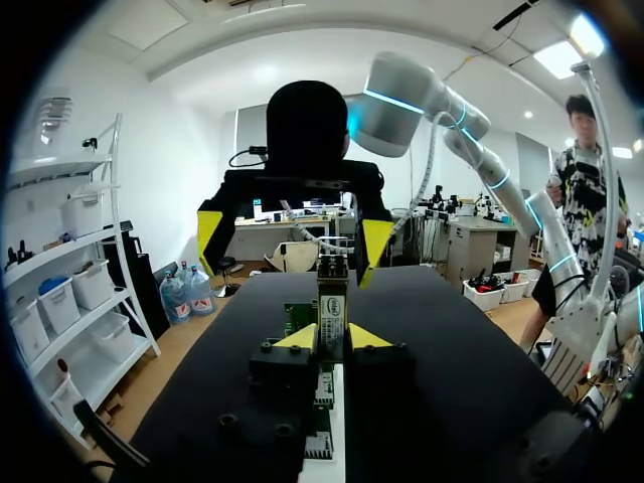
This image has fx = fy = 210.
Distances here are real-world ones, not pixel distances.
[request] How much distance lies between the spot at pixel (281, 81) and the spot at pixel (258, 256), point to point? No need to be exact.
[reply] About 276cm apart.
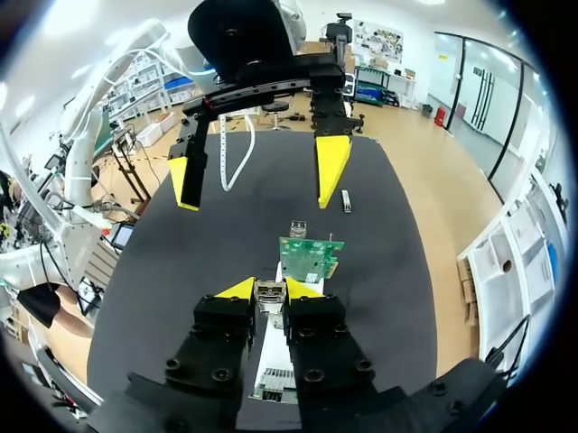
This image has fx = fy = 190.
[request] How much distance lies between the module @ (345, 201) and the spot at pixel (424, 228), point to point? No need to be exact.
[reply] About 129cm apart.
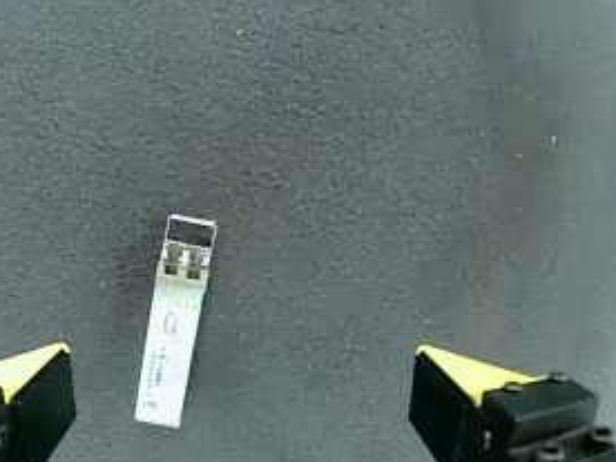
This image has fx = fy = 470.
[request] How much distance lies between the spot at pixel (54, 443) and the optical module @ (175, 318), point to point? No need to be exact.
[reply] About 5cm apart.
